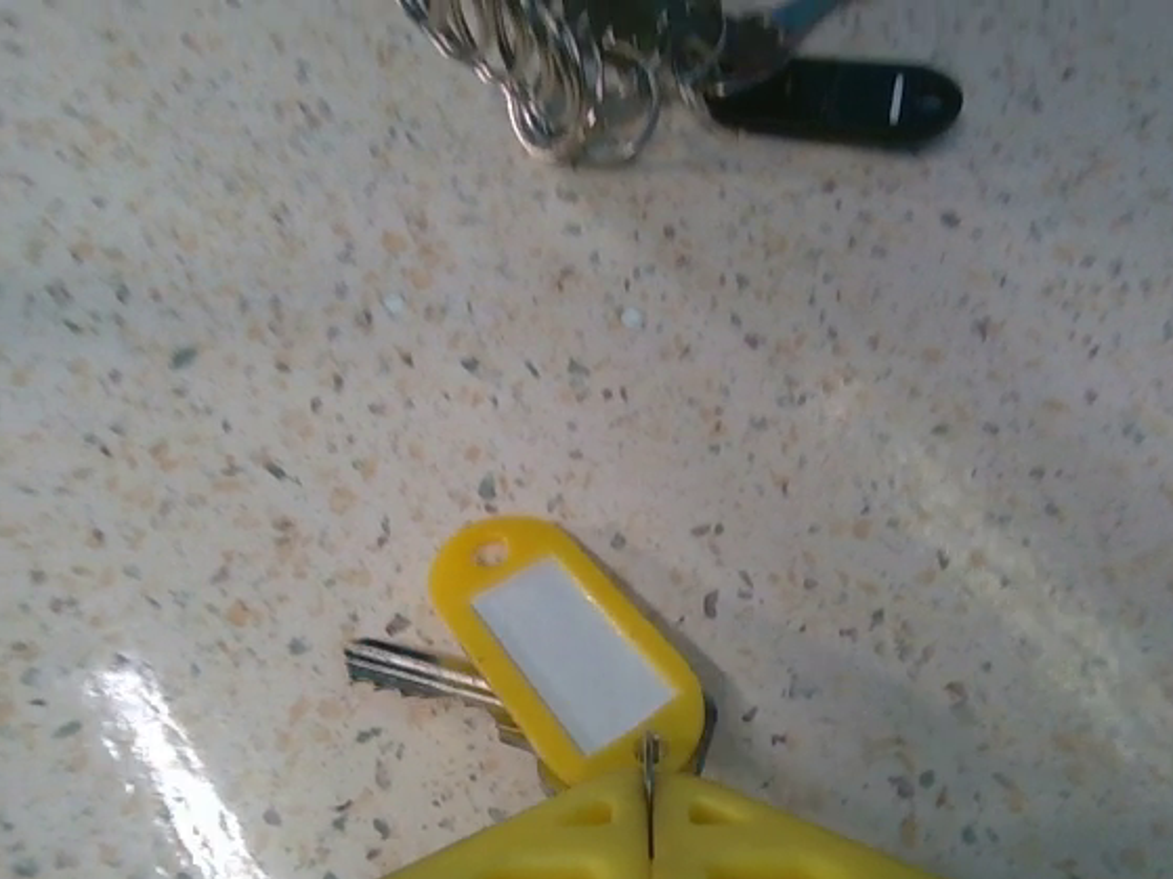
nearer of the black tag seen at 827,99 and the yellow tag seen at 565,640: The yellow tag.
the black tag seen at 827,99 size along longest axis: 4 cm.
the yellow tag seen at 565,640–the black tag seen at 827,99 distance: 12 cm.
